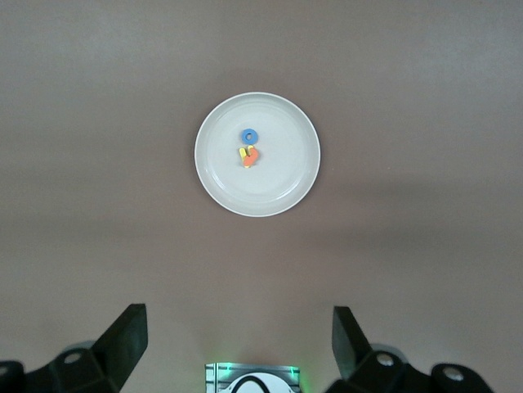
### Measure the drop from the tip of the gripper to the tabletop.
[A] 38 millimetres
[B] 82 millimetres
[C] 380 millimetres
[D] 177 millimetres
[C]

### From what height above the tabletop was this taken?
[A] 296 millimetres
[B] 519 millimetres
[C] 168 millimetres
[B]

